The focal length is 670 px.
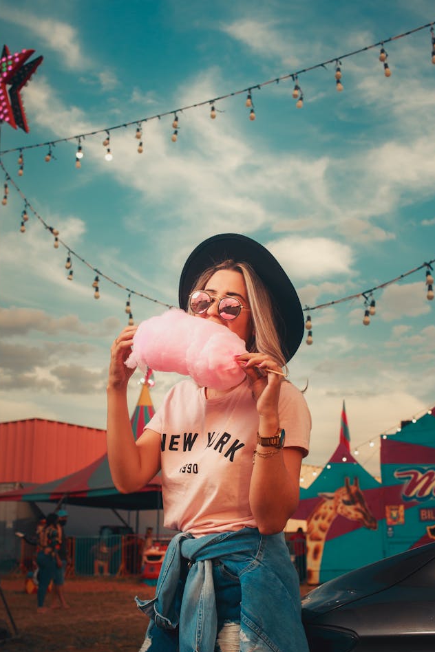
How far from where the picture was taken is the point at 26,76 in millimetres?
7962

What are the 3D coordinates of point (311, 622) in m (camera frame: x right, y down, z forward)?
(0.28, 0.90, 2.00)

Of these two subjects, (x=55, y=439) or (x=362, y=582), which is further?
(x=55, y=439)

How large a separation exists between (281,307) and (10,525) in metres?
23.9

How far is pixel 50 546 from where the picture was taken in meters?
10.7

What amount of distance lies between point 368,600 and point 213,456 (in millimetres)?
618

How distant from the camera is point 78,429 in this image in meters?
27.8

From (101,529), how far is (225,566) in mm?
22580

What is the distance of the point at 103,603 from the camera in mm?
12886

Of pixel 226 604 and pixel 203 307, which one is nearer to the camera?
pixel 226 604

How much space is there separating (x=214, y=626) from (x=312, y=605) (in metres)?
0.55

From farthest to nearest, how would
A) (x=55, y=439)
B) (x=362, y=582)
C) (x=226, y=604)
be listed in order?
(x=55, y=439) > (x=362, y=582) > (x=226, y=604)

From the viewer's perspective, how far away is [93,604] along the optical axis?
12.6 meters

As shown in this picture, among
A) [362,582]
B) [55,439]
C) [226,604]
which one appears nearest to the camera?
[226,604]

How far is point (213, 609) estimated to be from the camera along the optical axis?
5.61 ft

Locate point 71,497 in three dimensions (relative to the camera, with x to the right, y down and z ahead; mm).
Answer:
(-4349, 5110, 19607)

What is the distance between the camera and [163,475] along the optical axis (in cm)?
211

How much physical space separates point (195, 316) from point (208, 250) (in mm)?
432

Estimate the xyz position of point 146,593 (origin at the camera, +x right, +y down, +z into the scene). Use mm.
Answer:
(-1583, 6017, 14765)

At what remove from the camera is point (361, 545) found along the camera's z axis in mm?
13352

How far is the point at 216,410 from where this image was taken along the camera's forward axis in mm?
2080

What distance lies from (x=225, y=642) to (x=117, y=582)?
1720 cm
